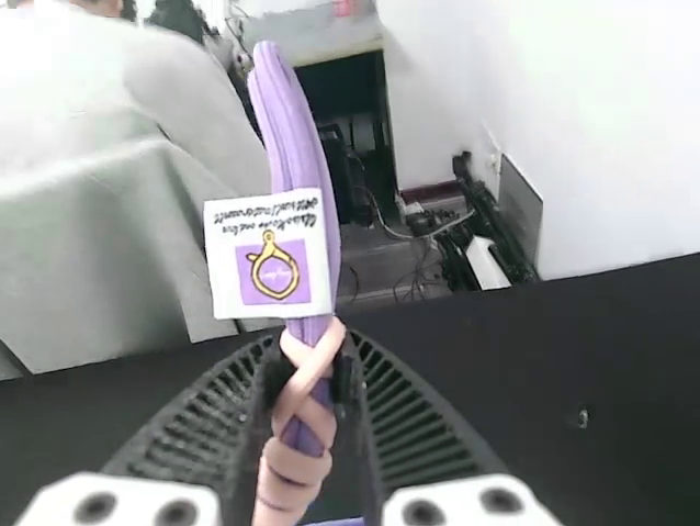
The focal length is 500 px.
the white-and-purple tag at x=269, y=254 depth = 12.4 centimetres
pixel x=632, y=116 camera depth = 71.1 centimetres
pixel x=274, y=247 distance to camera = 12.3 centimetres
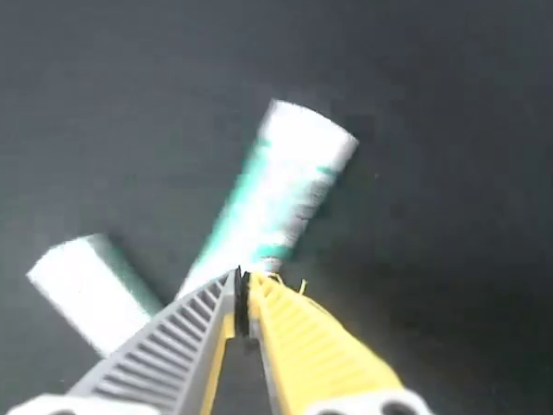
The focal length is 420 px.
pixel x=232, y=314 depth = 12.0 centimetres
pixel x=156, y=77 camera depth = 15.2 centimetres
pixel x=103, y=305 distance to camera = 16.0 centimetres
